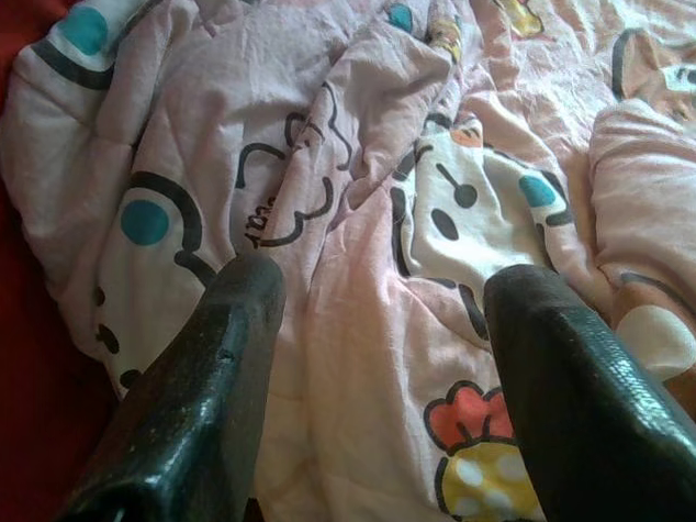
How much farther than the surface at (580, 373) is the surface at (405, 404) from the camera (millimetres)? 177mm
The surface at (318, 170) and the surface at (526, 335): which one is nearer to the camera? the surface at (526, 335)
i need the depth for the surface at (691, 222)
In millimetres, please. 252mm
